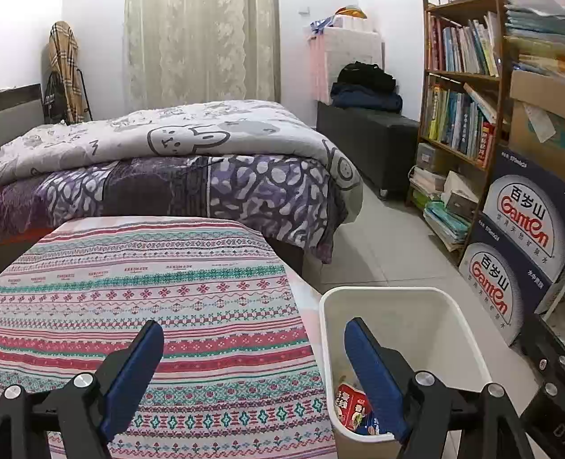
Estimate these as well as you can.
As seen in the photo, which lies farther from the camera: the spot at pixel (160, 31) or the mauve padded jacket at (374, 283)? Can't see any mauve padded jacket.
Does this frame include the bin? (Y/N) Y.
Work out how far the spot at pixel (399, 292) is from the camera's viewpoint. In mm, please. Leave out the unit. 383
